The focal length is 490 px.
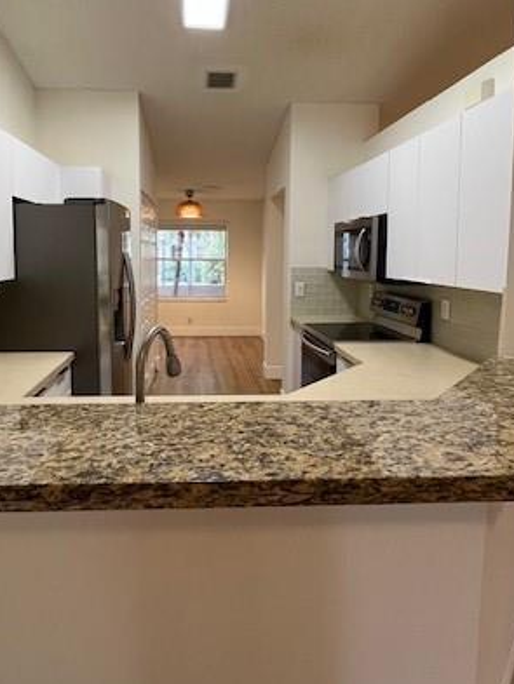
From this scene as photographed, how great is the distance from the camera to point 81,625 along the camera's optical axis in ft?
3.39

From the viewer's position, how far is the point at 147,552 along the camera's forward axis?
39.8 inches

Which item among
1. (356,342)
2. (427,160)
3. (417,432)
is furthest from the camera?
(356,342)

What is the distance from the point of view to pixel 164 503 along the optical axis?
2.70 feet

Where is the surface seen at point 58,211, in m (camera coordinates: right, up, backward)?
(-1.07, 0.71, -2.48)

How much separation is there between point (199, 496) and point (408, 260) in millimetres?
2226

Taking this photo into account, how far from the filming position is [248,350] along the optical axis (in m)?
7.58

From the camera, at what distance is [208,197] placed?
8449 millimetres

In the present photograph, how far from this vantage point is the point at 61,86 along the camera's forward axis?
3.57 metres

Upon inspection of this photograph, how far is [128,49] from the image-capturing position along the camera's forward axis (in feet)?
10.2

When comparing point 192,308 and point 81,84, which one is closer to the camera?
point 81,84

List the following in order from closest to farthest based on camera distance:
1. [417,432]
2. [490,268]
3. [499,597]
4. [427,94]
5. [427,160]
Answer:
[417,432] < [499,597] < [490,268] < [427,160] < [427,94]

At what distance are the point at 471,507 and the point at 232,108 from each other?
13.2ft

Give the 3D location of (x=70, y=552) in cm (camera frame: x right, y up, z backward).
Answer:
(-37, -41, -99)

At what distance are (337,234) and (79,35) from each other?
2285 millimetres

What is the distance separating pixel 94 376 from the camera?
2.68 metres

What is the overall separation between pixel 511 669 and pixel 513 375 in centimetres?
99

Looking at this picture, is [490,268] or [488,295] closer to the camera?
[490,268]

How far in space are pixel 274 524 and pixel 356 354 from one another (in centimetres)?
192

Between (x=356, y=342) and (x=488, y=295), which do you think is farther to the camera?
(x=356, y=342)

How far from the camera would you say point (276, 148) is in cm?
524

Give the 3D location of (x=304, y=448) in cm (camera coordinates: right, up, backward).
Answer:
(8, -19, -96)

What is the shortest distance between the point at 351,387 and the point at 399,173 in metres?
1.36
